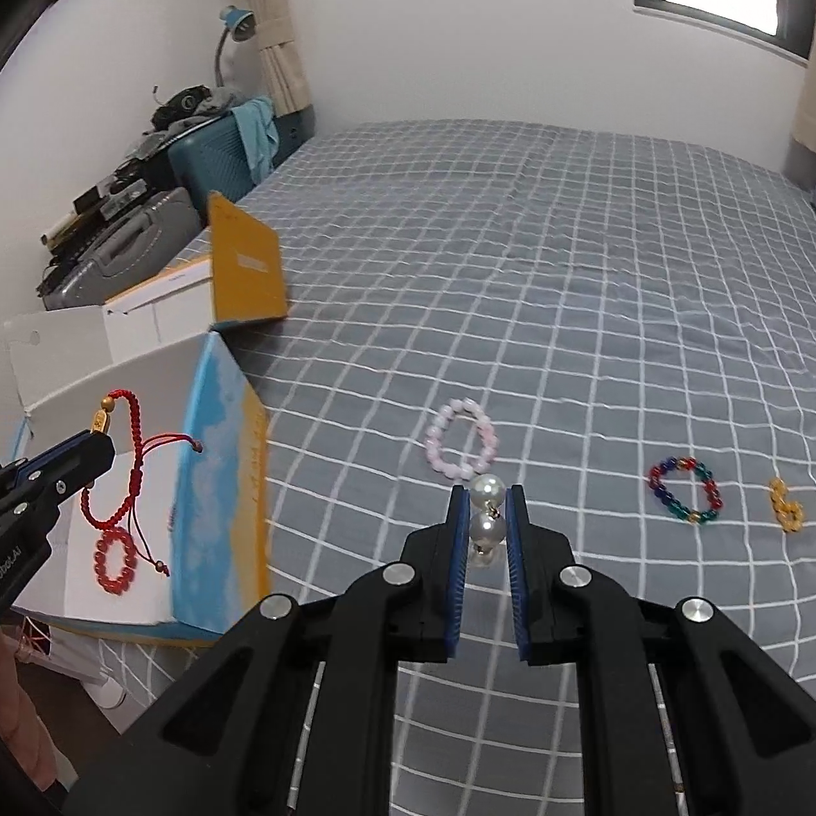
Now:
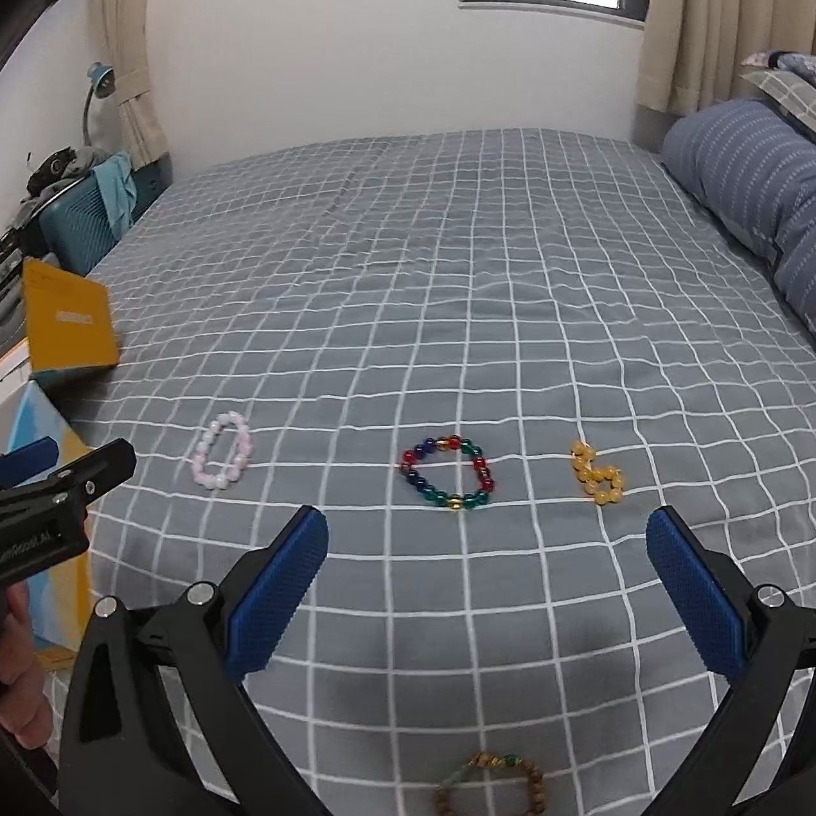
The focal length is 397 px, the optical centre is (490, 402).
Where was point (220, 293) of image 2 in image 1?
[409, 263]
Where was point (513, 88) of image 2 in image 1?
[681, 101]
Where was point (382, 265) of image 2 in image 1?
[587, 268]
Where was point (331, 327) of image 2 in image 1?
[555, 326]
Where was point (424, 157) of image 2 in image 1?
[598, 156]
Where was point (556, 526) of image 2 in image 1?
[757, 545]
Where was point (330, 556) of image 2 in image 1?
[593, 556]
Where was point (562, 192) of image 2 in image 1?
[731, 221]
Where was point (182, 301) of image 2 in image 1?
[362, 262]
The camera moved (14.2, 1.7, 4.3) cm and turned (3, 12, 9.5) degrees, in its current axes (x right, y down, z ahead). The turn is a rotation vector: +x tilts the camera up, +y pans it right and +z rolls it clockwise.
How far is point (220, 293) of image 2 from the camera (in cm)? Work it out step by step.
Same point in image 1: (409, 263)
Lens distortion: too large to triangulate
Depth ≈ 46.7 cm
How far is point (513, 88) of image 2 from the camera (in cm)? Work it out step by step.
Same point in image 1: (681, 101)
Lens distortion: too large to triangulate
Depth ≈ 79.3 cm
